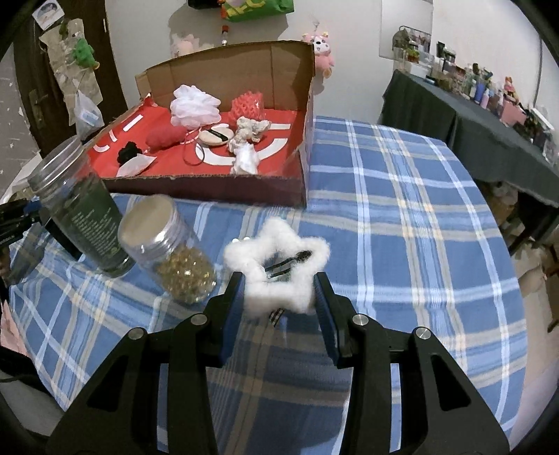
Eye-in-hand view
In the comparison between the spot at pixel x=206, y=198 and the spot at pixel x=248, y=255, the closer to the camera is the spot at pixel x=248, y=255.
Taking depth into account, the spot at pixel x=248, y=255 and the spot at pixel x=206, y=198 are 11 cm apart.
As far as I can tell, the spot at pixel x=329, y=204 is 21 cm from the camera.
